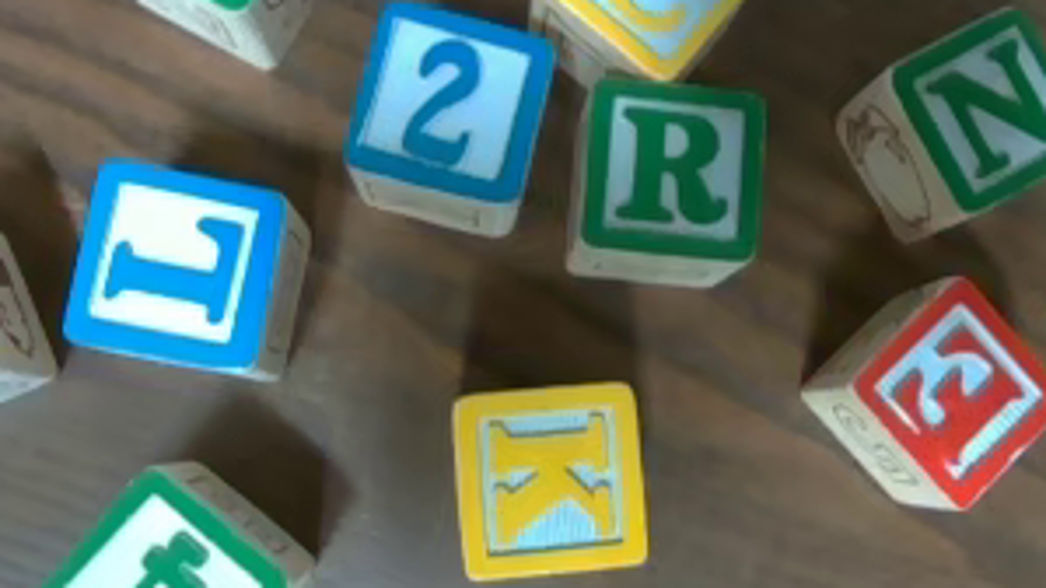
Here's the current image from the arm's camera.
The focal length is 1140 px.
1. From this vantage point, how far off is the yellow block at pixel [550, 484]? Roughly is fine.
About 19 centimetres.
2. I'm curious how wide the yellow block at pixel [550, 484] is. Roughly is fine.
Around 3 centimetres across.
